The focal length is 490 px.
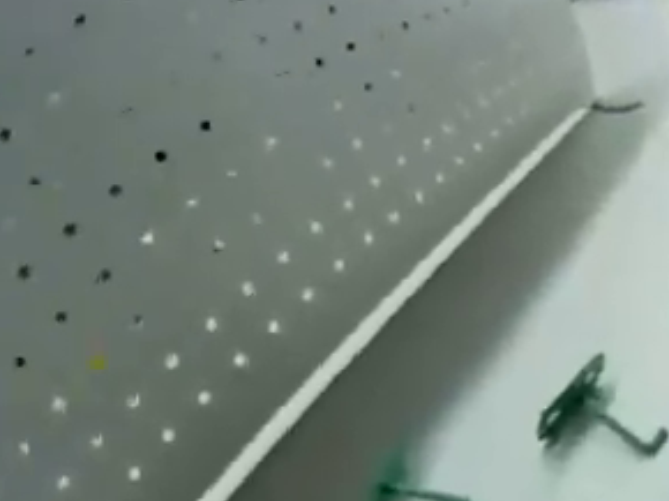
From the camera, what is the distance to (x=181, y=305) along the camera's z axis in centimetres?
21.9

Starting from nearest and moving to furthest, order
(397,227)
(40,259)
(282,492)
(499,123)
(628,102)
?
(40,259) < (282,492) < (397,227) < (499,123) < (628,102)

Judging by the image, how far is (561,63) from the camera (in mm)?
426

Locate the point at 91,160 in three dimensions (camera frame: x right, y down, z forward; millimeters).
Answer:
(-103, -44, 190)

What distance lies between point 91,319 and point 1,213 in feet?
0.20

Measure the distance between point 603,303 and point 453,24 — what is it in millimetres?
224

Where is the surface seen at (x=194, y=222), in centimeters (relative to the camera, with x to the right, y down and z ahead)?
(-6.4, -1.5, 22.2)

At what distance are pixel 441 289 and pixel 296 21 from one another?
18.1 centimetres

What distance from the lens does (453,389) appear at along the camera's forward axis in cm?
22.2

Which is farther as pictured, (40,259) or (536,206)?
(536,206)

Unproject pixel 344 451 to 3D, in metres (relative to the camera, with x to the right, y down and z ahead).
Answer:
(0.004, 0.095, 0.220)

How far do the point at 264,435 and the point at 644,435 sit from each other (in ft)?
0.62

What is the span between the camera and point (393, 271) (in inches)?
11.88

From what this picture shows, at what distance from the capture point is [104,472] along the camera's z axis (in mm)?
192

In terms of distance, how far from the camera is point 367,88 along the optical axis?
0.931ft

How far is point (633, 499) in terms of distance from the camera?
132 mm

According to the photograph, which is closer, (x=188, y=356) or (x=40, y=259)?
(x=40, y=259)

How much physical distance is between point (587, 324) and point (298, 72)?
0.642ft

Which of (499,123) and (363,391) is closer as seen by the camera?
(363,391)

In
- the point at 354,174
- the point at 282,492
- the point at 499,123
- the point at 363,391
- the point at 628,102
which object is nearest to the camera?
the point at 282,492

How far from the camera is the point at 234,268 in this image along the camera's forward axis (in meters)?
0.24

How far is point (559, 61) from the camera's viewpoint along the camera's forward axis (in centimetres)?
42.1

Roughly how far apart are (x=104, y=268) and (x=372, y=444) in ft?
0.48
